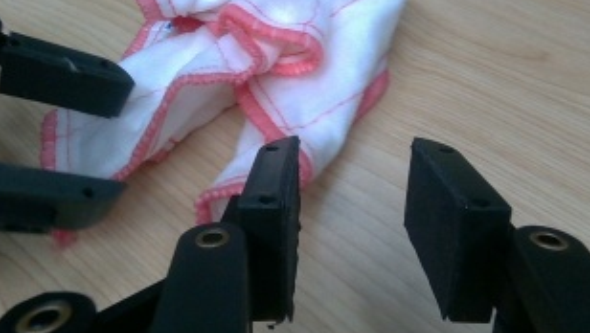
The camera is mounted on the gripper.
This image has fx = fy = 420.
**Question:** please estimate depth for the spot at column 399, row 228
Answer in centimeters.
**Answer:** 15.2

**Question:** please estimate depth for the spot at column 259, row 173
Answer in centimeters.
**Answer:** 8.5

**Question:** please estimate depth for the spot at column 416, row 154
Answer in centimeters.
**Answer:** 9.5

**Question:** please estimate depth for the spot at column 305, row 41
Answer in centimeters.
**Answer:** 15.8

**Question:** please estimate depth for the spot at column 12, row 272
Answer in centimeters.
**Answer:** 15.4

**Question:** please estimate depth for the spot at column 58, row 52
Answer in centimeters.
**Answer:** 15.2

